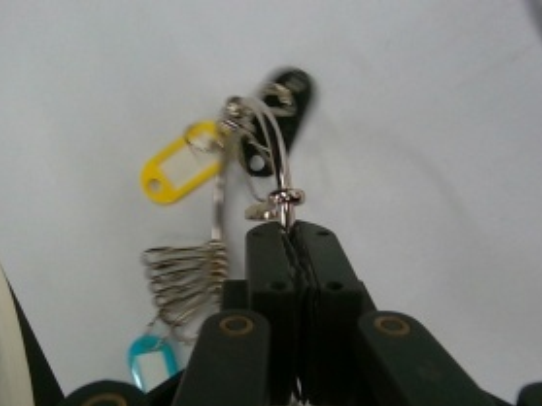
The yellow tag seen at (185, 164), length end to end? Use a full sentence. In real life, the yellow tag seen at (185, 164) is about 4.2 cm long.
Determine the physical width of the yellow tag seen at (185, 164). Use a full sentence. The real-world width of the yellow tag seen at (185, 164) is close to 2.4 cm.
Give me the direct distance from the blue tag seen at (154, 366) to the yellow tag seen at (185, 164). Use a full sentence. The real-world distance between the blue tag seen at (154, 366) and the yellow tag seen at (185, 164) is approximately 9.1 cm.
